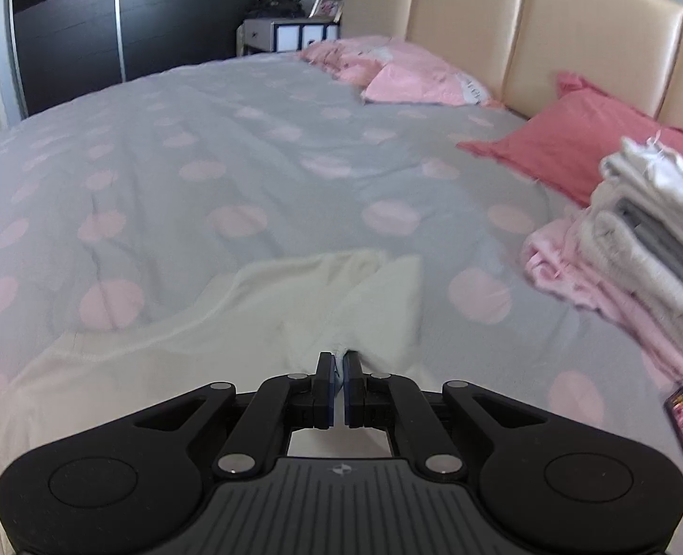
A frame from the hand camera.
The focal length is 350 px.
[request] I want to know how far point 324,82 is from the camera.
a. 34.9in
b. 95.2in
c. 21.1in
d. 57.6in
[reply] a
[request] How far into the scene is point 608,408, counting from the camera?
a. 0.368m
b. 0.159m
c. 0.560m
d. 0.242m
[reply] d
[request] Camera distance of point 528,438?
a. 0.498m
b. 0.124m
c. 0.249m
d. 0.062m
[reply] d
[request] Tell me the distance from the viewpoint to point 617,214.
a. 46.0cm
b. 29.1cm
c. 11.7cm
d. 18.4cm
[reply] b
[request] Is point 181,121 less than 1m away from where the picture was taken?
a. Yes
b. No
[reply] a
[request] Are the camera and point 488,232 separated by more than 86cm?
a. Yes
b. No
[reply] b
